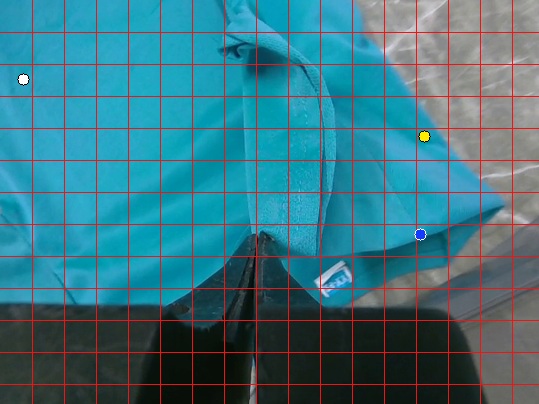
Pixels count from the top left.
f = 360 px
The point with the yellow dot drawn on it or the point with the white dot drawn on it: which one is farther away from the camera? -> The point with the white dot drawn on it.
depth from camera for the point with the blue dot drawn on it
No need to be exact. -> 22 cm.
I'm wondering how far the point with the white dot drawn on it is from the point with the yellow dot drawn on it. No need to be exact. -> 33 cm.
